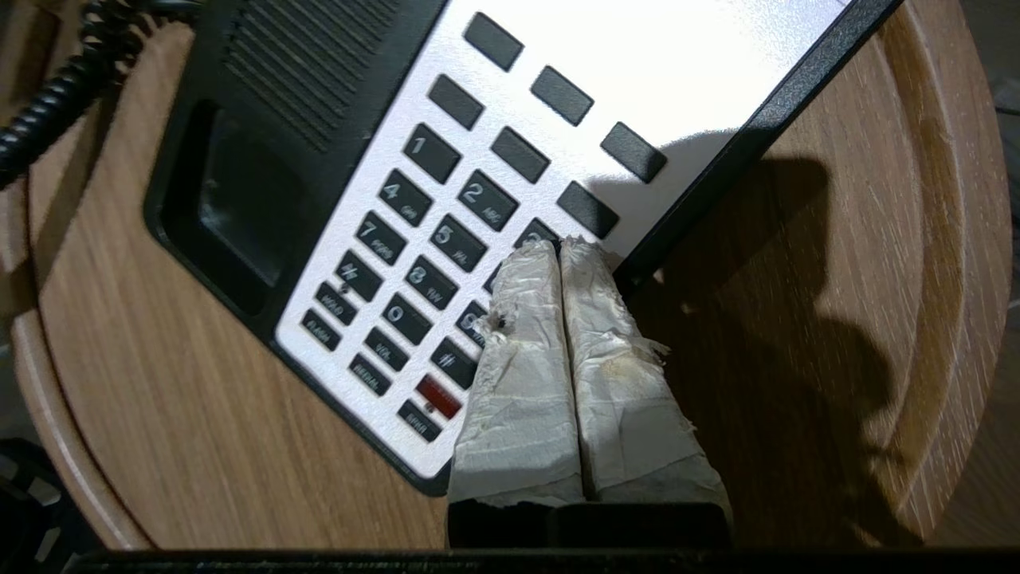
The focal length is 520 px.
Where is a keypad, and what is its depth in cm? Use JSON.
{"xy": [483, 196], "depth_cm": 13.9}
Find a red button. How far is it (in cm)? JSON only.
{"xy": [448, 405], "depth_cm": 16.0}
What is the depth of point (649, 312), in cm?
16.8
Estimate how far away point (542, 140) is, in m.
0.130
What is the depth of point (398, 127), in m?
0.142
